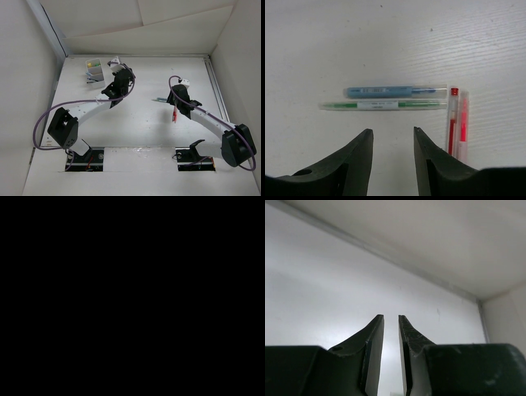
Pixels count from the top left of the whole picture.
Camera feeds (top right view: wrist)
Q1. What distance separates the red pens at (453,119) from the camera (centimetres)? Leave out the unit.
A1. 21.9

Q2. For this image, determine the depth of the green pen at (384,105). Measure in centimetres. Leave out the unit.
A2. 23.0

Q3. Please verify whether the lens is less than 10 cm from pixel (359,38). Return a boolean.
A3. false

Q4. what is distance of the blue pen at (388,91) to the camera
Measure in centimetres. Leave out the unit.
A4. 22.8

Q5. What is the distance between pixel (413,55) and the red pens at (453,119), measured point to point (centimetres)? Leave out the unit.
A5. 8.4

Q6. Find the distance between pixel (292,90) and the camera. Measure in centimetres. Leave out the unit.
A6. 26.6

